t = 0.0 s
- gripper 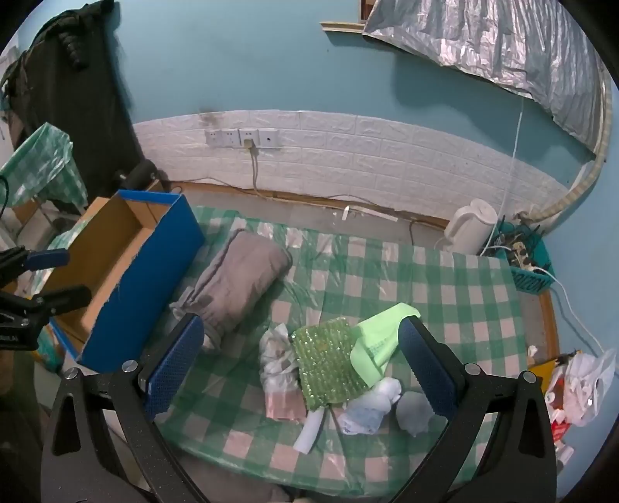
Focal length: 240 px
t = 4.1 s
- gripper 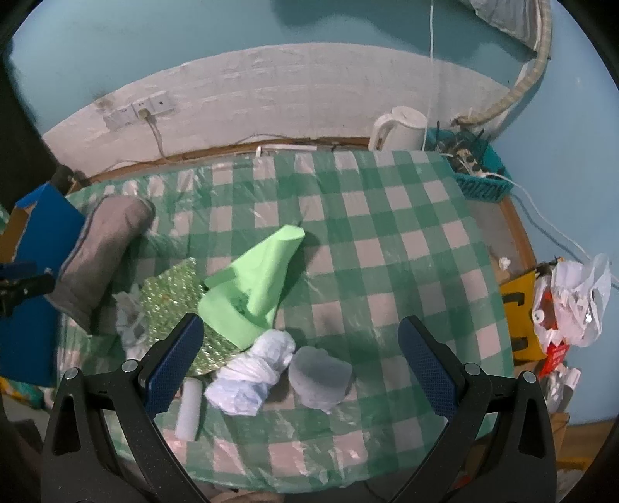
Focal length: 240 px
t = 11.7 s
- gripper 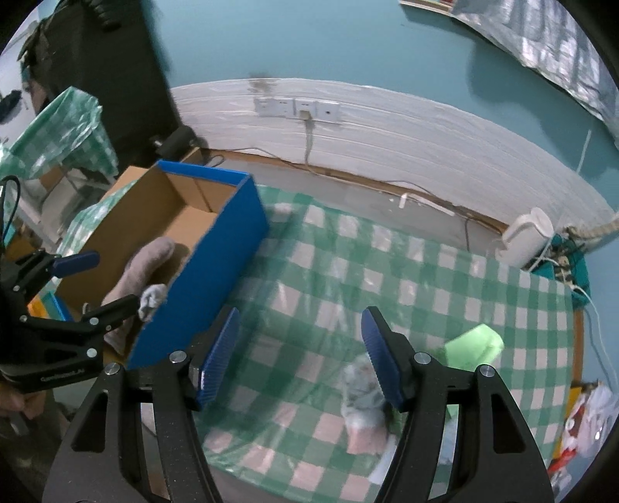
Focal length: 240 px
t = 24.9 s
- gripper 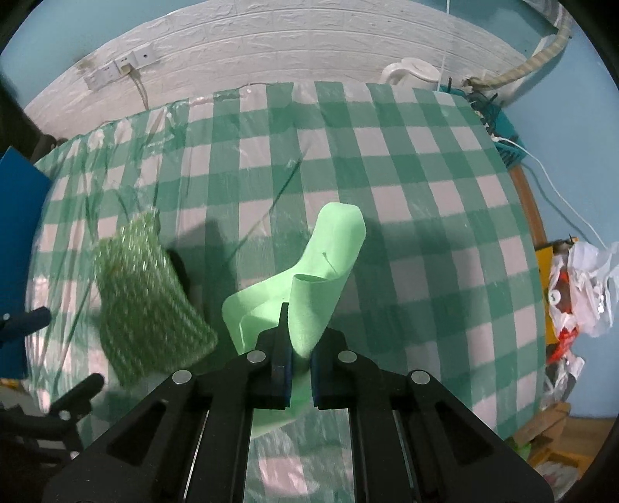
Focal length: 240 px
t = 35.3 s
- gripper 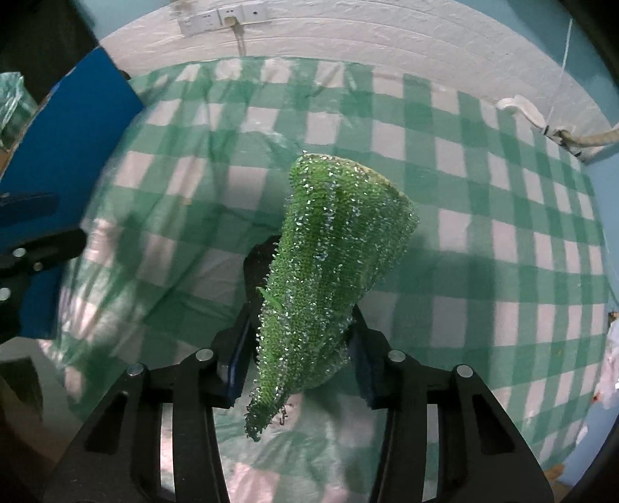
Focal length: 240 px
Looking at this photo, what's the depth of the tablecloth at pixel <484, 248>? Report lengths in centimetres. 14.6
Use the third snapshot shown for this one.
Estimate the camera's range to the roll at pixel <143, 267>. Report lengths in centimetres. 28.9
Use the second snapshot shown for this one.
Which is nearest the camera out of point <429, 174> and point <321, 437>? point <321, 437>
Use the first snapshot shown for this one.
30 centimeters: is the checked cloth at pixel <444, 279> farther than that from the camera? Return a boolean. True
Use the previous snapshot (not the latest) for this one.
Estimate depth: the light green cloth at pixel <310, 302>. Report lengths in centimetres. 9.0
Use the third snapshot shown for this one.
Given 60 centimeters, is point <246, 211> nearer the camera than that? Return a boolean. True
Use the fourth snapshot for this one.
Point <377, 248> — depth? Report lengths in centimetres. 18.4
